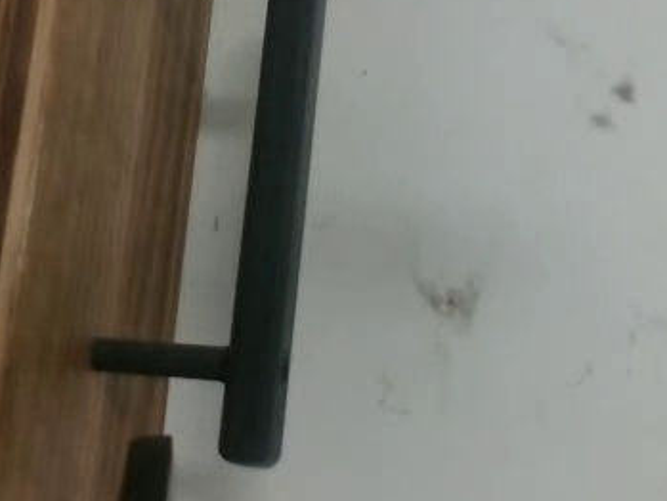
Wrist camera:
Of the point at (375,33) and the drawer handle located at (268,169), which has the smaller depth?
drawer handle located at (268,169)
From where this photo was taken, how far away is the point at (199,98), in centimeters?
41.1
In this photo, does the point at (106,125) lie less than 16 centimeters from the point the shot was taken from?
nope
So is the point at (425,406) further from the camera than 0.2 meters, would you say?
yep
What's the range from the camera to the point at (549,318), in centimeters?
37.3
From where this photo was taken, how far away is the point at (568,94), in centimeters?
39.0
